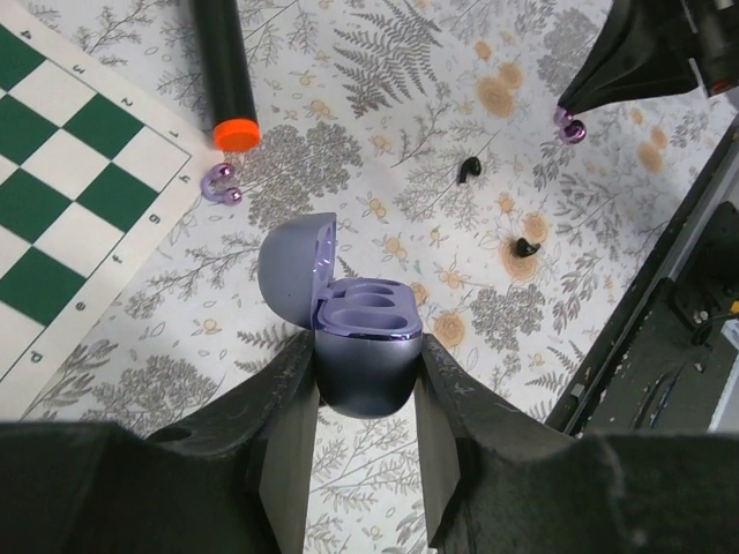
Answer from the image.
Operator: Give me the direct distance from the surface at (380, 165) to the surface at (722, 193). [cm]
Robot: 47.5 centimetres
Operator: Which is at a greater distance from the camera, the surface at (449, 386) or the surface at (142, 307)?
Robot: the surface at (142, 307)
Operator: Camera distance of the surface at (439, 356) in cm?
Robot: 12.0 centimetres
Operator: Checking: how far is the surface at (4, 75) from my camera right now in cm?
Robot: 32.3 centimetres
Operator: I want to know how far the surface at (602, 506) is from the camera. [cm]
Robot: 3.8 centimetres
